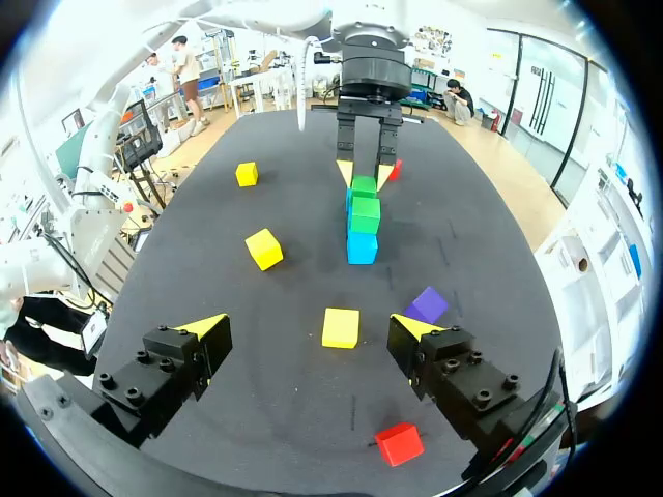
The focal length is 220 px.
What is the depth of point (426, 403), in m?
0.147
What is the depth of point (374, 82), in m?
0.154
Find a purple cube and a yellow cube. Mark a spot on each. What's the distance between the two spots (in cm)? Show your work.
Purple cube: at (425, 304), depth: about 18.5 cm
Yellow cube: at (341, 327), depth: about 17.8 cm
Offset across the image: about 8.4 cm
Depth offset = 18.5 - 17.8 = 0.7 cm
Total distance = sqrt(offset across the image^2 + depth offset^2) = sqrt(8.4^2 + 0.7^2) = 8.4 cm
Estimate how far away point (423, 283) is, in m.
0.233
